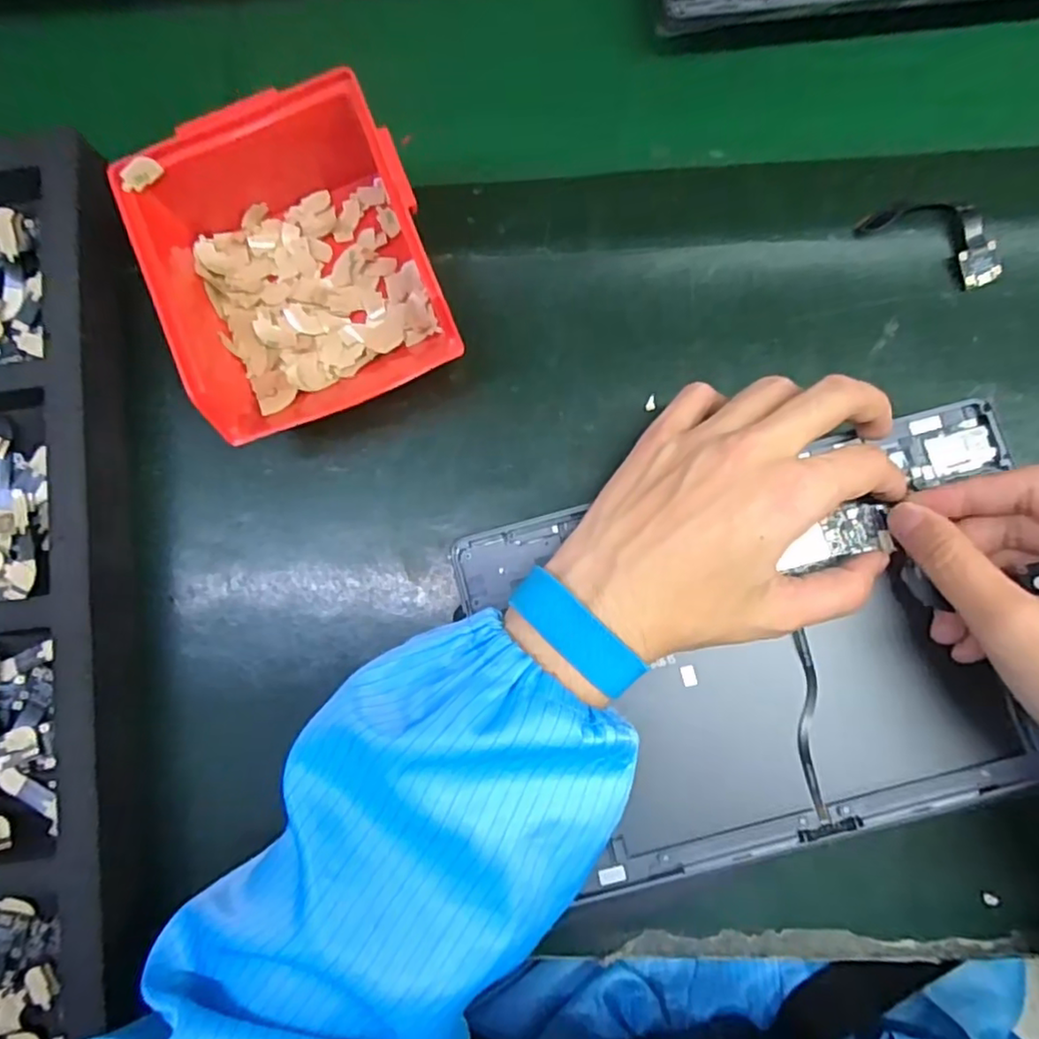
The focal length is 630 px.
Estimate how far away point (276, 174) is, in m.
0.27
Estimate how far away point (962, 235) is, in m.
0.32
